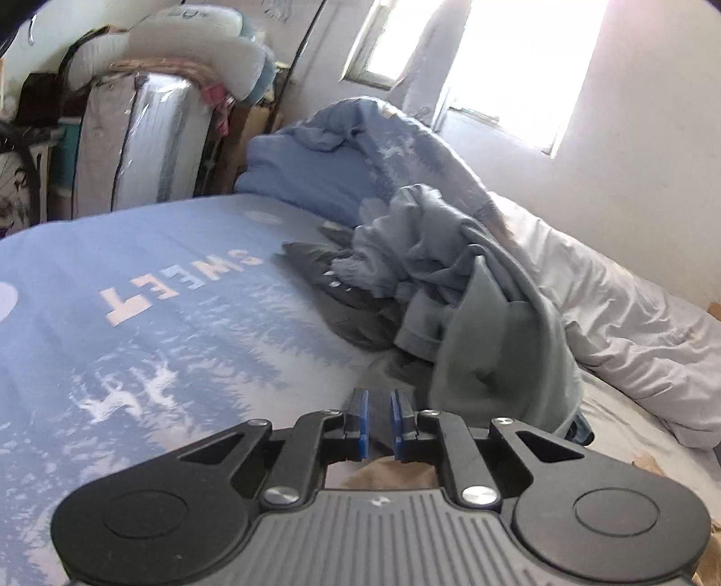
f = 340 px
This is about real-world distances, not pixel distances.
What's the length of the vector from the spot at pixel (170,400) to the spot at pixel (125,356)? 0.069 meters
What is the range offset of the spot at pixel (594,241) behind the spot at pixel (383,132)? 0.446 meters
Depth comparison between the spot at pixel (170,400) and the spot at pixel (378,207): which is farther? the spot at pixel (378,207)
